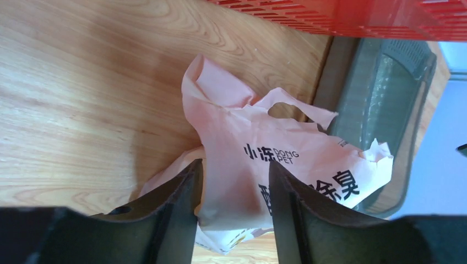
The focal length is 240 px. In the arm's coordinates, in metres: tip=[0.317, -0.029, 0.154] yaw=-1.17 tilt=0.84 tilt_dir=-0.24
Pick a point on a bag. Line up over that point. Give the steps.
Bag: pixel (248, 138)
Going straight down, the gripper lands at: (229, 158)
Gap right in the picture ≈ 0.026 m
Gap up in the picture ≈ 0.006 m
Picture right, in the arm's axes = (cos(yaw), sin(yaw)) = (cos(-1.17), sin(-1.17)) = (0.390, -0.921)
Picture up, in the arm's axes = (-sin(yaw), cos(yaw)) = (0.921, 0.390)
Move = gap right · picture right + gap up · picture up = 0.026 · (0.390, -0.921) + 0.006 · (0.921, 0.390) = (0.016, -0.022) m
New position = tip + move = (0.317, -0.029) + (0.016, -0.022) = (0.333, -0.051) m
Distance to move = √(0.016² + (-0.022)²) = 0.027 m
Already lined up (within 0.02 m)? 0.027 ≥ 0.02, so no
